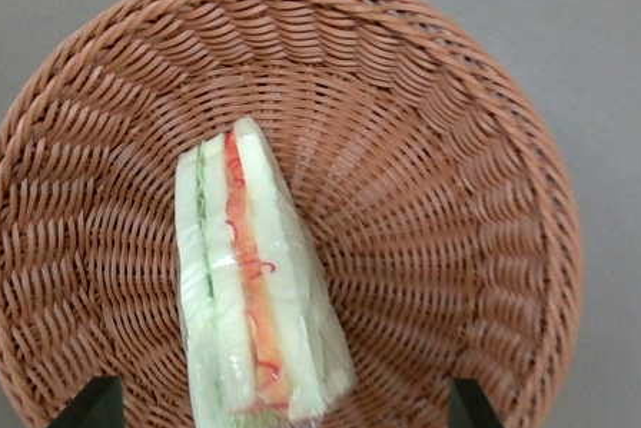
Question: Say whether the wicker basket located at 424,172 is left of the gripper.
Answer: No.

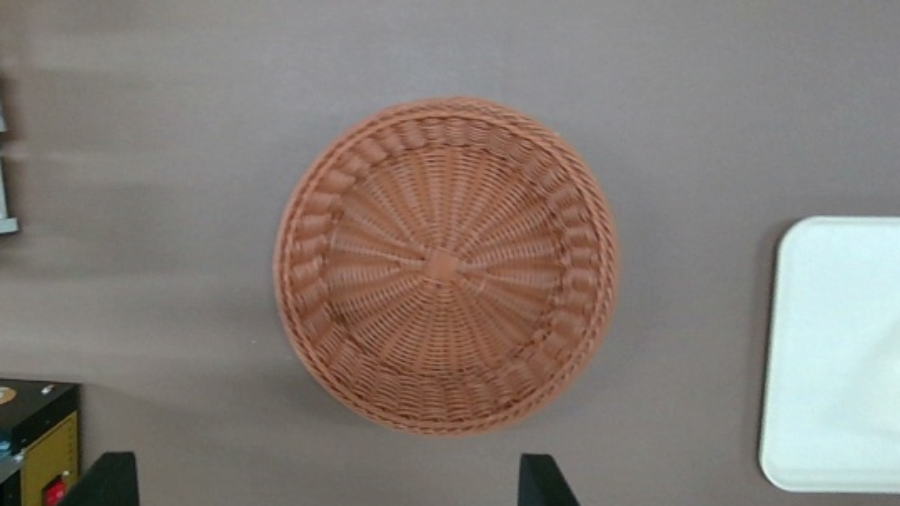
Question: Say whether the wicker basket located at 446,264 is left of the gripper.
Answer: No.

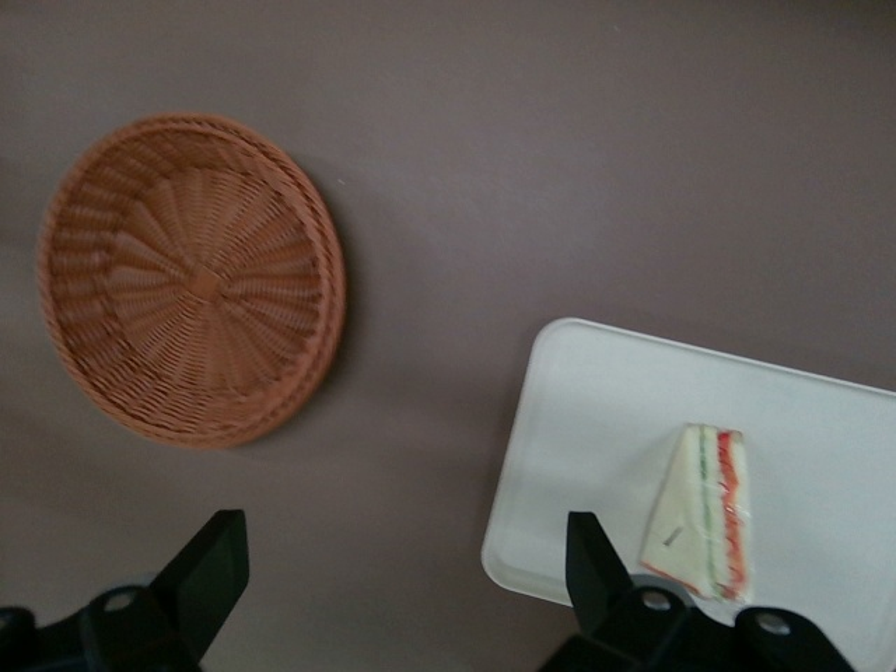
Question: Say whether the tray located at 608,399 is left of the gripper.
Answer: No.

